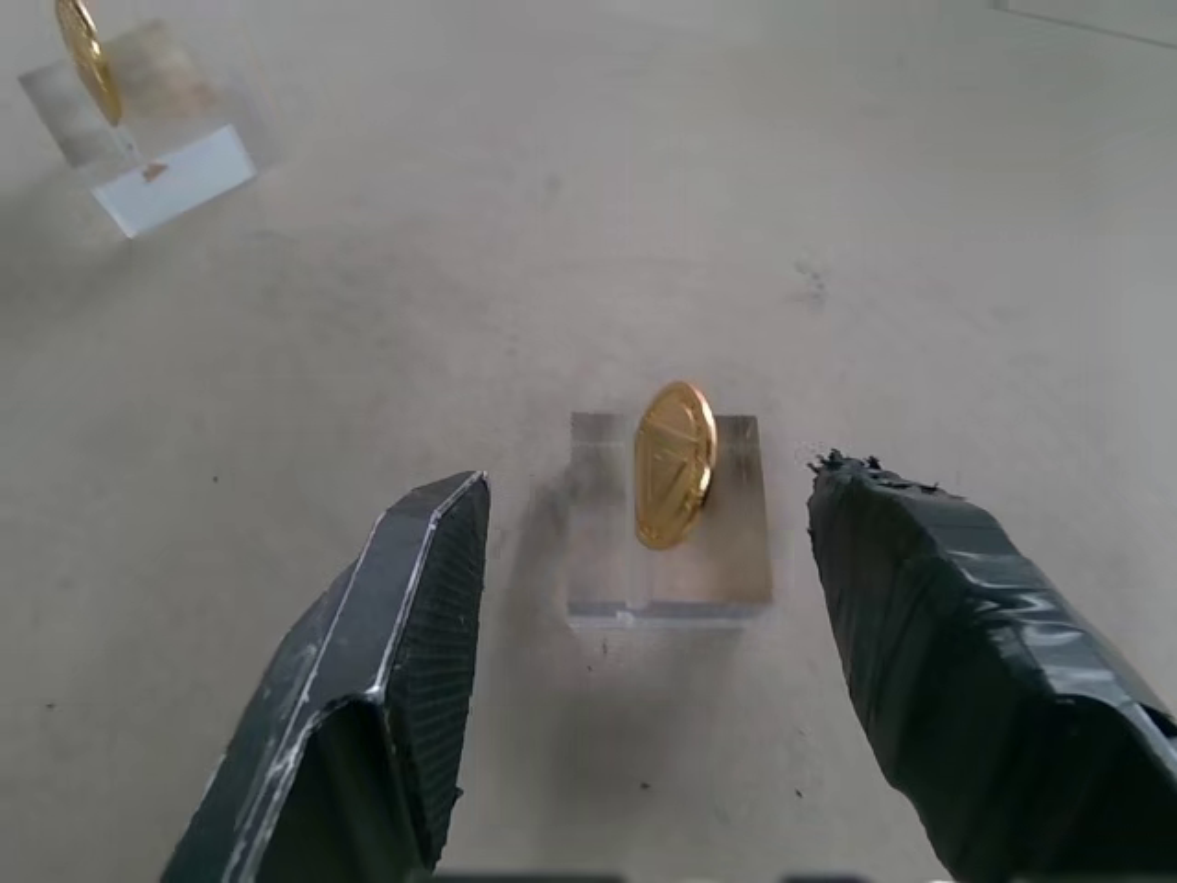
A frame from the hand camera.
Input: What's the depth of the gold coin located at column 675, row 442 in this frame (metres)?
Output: ~0.120 metres
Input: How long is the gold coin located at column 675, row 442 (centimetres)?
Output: ~2.7 centimetres
